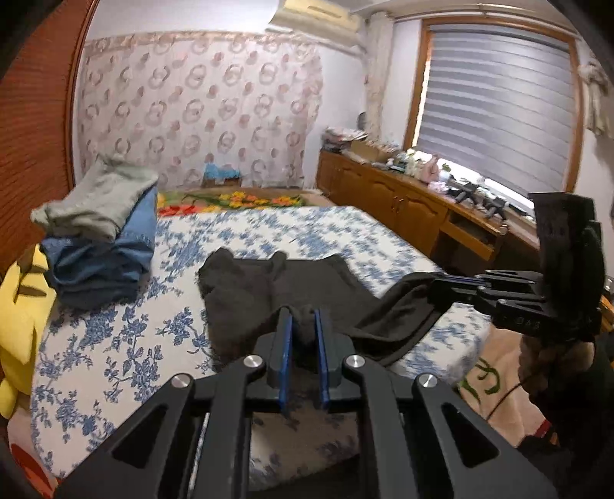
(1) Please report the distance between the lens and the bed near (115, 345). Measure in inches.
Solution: 7.1 inches
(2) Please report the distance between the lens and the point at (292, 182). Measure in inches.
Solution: 91.7 inches
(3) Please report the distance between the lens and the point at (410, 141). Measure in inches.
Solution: 70.6 inches
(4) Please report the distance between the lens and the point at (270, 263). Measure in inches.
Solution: 13.5 inches
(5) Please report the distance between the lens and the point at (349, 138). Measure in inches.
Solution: 76.7 inches
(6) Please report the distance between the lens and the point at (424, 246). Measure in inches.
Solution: 54.9 inches
